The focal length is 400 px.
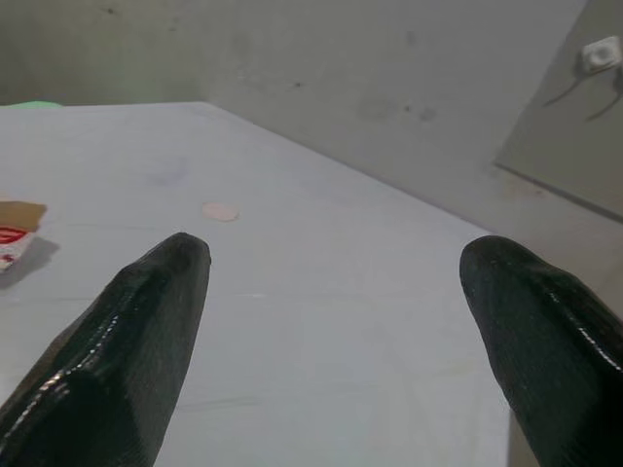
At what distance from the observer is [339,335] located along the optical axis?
0.396 meters

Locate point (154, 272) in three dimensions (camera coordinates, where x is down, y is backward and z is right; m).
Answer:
(0.008, -0.074, -0.029)

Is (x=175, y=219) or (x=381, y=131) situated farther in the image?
(x=381, y=131)

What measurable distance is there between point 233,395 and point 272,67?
0.774 meters

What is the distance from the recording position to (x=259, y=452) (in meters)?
0.271

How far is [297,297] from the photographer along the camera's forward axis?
16.89 inches

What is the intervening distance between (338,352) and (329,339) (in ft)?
0.058

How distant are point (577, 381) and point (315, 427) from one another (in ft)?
0.893

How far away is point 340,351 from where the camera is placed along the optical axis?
37.7 cm

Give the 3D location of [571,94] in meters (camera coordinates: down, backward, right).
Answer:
(-0.229, -0.673, 0.451)

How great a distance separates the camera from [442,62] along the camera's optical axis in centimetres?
82.4

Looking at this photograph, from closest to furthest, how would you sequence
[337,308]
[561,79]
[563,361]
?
[563,361], [337,308], [561,79]

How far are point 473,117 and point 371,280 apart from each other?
1.669 feet

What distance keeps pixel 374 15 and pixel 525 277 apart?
2.910ft

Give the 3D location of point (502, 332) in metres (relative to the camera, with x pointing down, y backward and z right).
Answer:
(0.022, -0.082, 0.041)

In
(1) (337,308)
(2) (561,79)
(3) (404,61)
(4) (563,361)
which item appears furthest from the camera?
(3) (404,61)

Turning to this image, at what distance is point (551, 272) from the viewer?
0.242 feet

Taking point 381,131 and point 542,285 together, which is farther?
point 381,131

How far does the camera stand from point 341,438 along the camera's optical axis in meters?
0.297

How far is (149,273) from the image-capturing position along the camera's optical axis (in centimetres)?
7.4

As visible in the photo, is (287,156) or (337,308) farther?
(287,156)

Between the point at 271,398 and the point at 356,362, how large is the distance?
0.096 meters

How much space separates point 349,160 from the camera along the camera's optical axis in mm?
897
